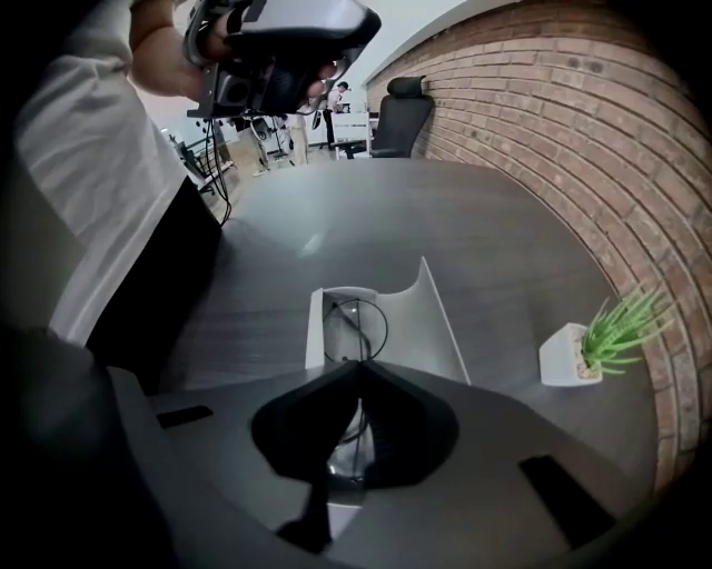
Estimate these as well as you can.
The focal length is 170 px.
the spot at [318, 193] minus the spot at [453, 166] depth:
-110 mm
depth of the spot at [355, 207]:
262 mm
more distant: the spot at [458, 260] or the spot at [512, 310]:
the spot at [458, 260]
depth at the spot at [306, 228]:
234 mm
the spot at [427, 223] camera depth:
230 mm
